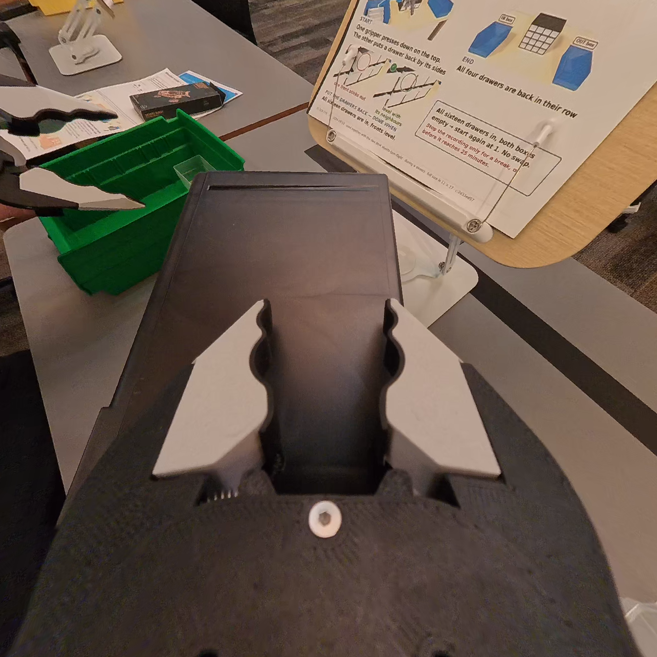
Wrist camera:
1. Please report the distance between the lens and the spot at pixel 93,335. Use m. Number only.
0.405
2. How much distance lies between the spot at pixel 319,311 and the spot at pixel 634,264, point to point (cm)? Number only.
180.3
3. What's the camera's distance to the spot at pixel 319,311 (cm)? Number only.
16.0
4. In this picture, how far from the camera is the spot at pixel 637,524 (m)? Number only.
0.288
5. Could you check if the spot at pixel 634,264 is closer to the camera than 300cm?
Yes.
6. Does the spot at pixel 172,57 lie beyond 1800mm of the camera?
No.
